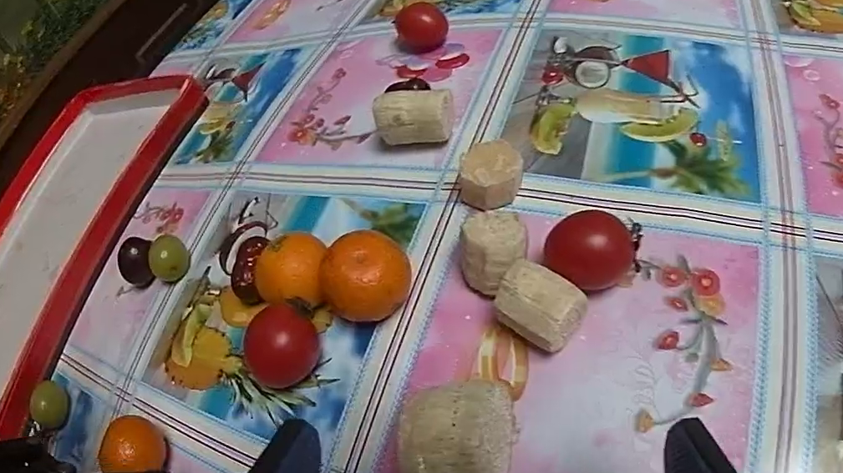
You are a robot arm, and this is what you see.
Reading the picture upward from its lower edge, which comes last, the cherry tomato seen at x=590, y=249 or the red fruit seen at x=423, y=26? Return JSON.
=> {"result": "the red fruit"}
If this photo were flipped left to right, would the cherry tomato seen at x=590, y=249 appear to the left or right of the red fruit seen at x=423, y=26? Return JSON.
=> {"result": "left"}
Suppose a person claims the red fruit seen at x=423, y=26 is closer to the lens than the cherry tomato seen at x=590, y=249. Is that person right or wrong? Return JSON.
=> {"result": "wrong"}
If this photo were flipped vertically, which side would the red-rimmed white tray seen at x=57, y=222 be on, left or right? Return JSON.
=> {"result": "left"}
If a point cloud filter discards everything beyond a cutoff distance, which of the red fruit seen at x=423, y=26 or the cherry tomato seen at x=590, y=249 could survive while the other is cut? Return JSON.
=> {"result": "the cherry tomato"}
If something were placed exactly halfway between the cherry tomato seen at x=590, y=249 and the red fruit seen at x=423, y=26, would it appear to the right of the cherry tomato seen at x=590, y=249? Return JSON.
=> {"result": "no"}
